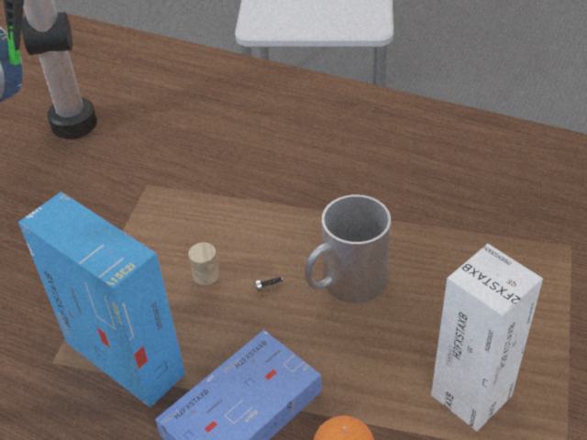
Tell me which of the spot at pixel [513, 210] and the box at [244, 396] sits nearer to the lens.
The box at [244, 396]
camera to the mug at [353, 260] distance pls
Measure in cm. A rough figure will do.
101 centimetres
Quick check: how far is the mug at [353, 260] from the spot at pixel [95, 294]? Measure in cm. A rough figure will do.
32 centimetres
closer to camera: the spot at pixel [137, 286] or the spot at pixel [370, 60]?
The spot at pixel [137, 286]
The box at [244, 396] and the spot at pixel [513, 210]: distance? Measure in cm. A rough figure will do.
48 centimetres
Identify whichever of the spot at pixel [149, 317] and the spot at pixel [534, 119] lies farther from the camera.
The spot at pixel [534, 119]
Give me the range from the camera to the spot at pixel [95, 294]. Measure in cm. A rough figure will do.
86 centimetres
